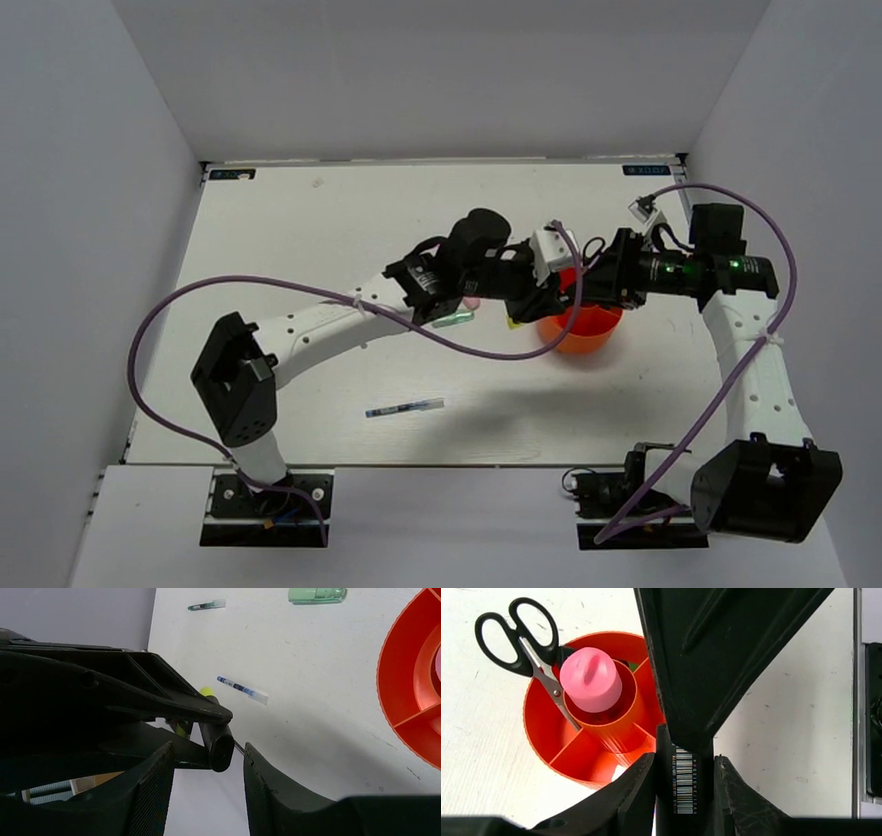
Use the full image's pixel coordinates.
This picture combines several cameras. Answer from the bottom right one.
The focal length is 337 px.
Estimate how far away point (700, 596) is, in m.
0.099
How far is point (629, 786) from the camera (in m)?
0.103
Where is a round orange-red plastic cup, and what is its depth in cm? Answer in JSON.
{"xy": [567, 760], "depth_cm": 29.9}
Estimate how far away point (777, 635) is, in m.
0.103
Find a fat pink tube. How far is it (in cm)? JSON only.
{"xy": [590, 678], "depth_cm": 24.2}
